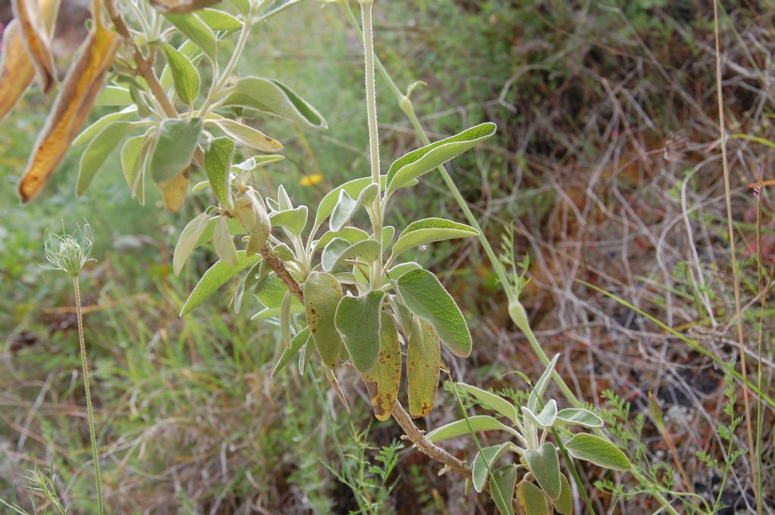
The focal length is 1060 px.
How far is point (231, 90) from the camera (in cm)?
41.8
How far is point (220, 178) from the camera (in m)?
0.403
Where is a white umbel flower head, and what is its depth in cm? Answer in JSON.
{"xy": [69, 249], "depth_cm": 52.2}
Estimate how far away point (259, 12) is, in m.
0.423
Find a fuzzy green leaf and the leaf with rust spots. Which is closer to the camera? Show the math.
Fuzzy green leaf: at (434, 156), depth ≈ 43.4 cm
Leaf with rust spots: at (70, 109), depth ≈ 36.5 cm
Compare the depths: 36.5 < 43.4
Closer to the camera: leaf with rust spots
